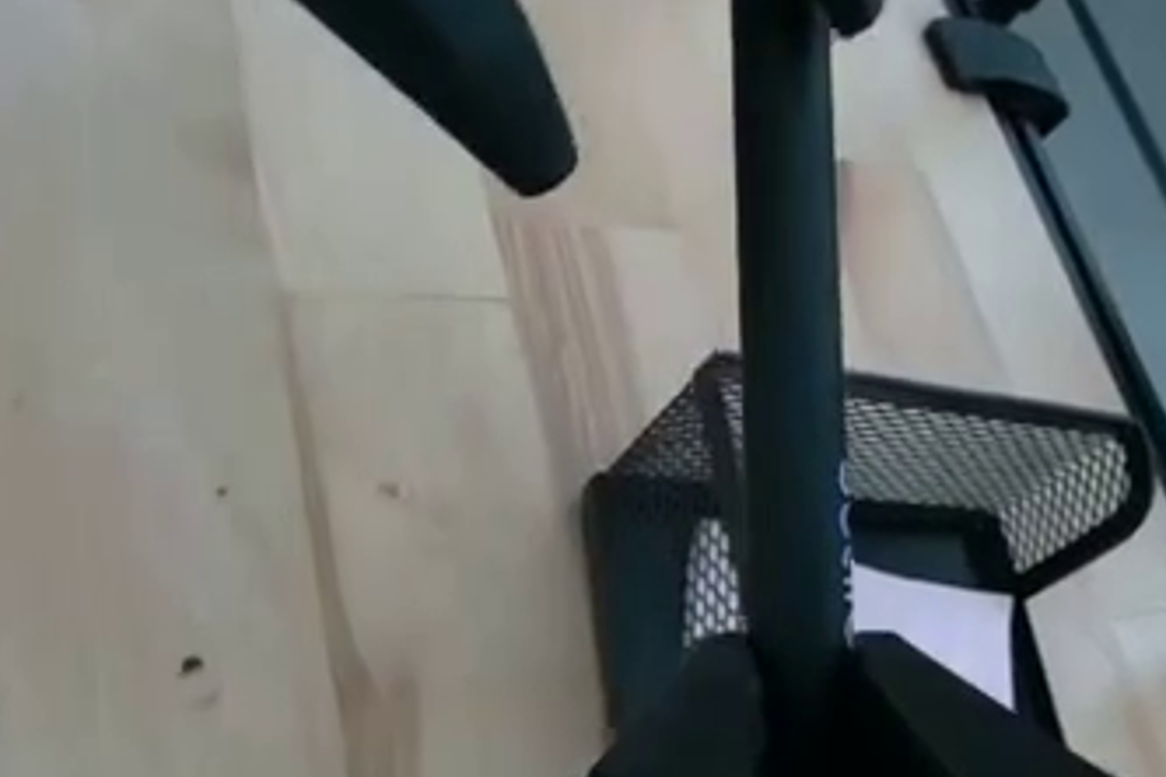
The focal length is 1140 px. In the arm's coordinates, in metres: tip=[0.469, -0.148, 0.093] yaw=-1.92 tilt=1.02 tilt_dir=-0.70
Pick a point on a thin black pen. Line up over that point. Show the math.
Thin black pen: at (789, 358)
Going straight down, the gripper lands at: (800, 670)
Error right in the picture ≈ -0.012 m
Error up in the picture ≈ 0.021 m
Picture right, in the arm's axes = (cos(yaw), sin(yaw)) = (cos(-1.92), sin(-1.92)) = (-0.342, -0.940)
Picture up, in the arm's axes = (-sin(yaw), cos(yaw)) = (0.940, -0.342)
Move = error right × picture right + error up × picture up = -0.012 × (-0.342, -0.940) + 0.021 × (0.940, -0.342) = (0.024, 0.004) m
Goal = tip + move = (0.469, -0.148) + (0.024, 0.004) = (0.493, -0.144) m
Distance to move = √(0.024² + 0.004²) = 0.024 m
Lined up to begin with (within 0.02 m)? 0.024 ≥ 0.02, so no
